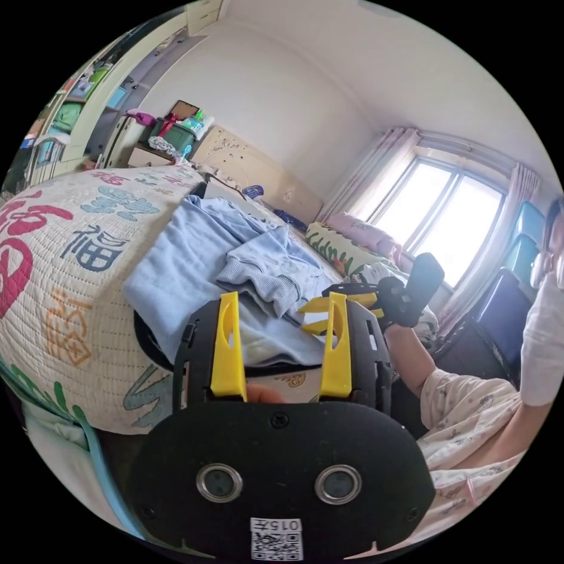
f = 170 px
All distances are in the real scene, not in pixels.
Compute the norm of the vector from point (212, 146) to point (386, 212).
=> 2403 mm.
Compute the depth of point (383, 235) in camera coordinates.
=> 1155 mm.
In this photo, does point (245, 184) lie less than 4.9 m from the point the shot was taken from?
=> Yes.
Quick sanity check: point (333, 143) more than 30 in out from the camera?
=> Yes.
